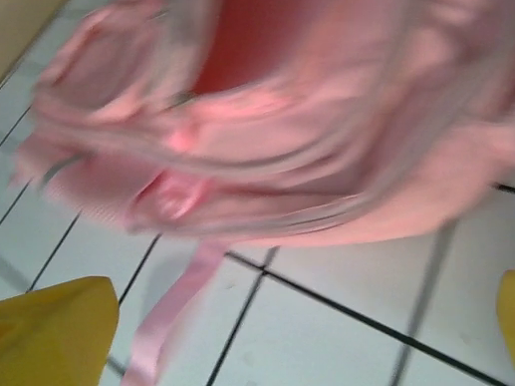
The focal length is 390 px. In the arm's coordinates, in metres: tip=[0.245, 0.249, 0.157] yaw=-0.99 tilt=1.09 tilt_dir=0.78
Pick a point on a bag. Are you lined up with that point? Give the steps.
Bag: at (334, 76)
Going straight down, the gripper lands at: (405, 360)
Offset right in the image ≈ -0.001 m
Offset up in the image ≈ 0.118 m
Image right, in the arm's axes = (cos(yaw), sin(yaw)) = (cos(-0.99), sin(-0.99)) = (0.549, -0.836)
Image up, in the arm's axes = (-sin(yaw), cos(yaw)) = (0.836, 0.549)
Move = offset right × image right + offset up × image up = -0.001 × (0.549, -0.836) + 0.118 × (0.836, 0.549) = (0.098, 0.066) m
New position = tip + move = (0.245, 0.249) + (0.098, 0.066) = (0.343, 0.315) m
Distance to move = √(0.098² + 0.066²) = 0.118 m
Lined up (within 0.02 m)? 0.118 ≥ 0.02, so no
